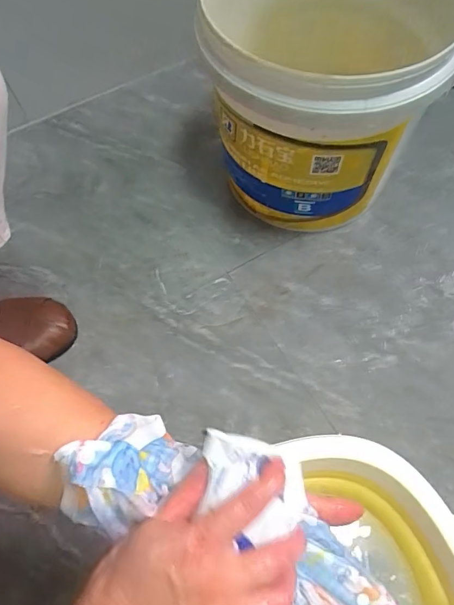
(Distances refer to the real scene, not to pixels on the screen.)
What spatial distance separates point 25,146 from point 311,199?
43.2 centimetres

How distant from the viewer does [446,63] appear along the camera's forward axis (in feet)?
1.21

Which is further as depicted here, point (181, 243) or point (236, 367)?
point (181, 243)

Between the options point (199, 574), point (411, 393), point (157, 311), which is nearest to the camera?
point (199, 574)

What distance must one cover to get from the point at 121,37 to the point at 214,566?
2.460 ft

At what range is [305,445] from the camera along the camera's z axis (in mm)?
381

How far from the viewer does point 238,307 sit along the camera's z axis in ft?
1.76

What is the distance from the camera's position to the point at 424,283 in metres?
0.54

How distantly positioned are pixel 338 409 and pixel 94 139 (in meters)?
0.53

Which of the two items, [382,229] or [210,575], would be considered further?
[382,229]

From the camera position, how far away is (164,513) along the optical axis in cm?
27.6

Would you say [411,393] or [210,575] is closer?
[210,575]

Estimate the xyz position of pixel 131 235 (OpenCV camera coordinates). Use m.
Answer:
(-0.127, -0.091, 0.582)

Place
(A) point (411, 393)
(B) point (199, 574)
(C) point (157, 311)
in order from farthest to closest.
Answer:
(C) point (157, 311)
(A) point (411, 393)
(B) point (199, 574)

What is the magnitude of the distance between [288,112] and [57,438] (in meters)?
0.32

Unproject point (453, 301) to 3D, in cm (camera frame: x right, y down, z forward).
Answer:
(27.9, -0.1, 52.4)

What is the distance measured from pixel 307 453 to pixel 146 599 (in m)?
0.18

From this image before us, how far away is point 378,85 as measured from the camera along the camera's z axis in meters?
0.35

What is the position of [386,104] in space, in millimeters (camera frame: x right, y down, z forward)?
(140, -174, 371)

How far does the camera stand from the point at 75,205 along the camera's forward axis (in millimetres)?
600

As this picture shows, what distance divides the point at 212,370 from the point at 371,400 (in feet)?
0.59

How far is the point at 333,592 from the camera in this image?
312 mm

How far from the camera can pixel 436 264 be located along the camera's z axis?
1.804 feet
